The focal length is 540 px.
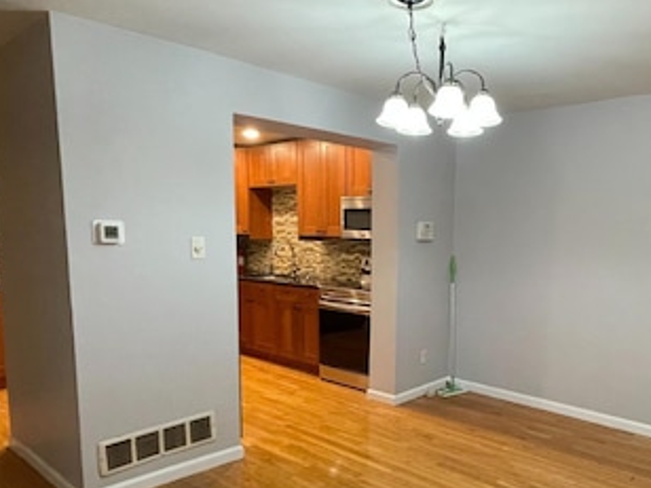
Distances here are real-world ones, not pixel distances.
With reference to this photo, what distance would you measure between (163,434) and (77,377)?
58cm

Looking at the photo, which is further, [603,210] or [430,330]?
[430,330]

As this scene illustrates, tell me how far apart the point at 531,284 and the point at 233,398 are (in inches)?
96.9

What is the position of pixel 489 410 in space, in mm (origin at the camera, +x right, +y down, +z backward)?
(1346, 1375, -4148)

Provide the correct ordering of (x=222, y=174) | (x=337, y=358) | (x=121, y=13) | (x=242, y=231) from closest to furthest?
(x=121, y=13) < (x=222, y=174) < (x=337, y=358) < (x=242, y=231)

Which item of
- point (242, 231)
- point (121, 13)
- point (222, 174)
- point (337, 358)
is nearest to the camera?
point (121, 13)

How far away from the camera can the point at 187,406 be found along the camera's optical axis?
10.8 feet

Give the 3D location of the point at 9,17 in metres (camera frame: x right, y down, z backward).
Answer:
(-1.39, -1.00, -3.00)

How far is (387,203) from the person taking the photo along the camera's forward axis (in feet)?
14.6

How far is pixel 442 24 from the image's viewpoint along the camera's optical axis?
2593mm

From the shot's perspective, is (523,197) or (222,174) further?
(523,197)

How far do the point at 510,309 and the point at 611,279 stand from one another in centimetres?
90

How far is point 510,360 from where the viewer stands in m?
4.37

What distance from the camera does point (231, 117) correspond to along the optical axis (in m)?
3.44

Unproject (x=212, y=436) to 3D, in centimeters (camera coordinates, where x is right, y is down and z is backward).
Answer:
(-66, 120, -339)

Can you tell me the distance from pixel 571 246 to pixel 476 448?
174 cm

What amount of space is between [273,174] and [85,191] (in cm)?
354

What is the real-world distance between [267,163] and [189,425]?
12.3 feet

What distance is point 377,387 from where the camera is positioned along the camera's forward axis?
15.0ft

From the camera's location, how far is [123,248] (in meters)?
3.08

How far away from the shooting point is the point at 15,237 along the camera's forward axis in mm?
3482

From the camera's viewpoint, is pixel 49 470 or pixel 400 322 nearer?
pixel 49 470

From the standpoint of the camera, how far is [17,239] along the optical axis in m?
3.46
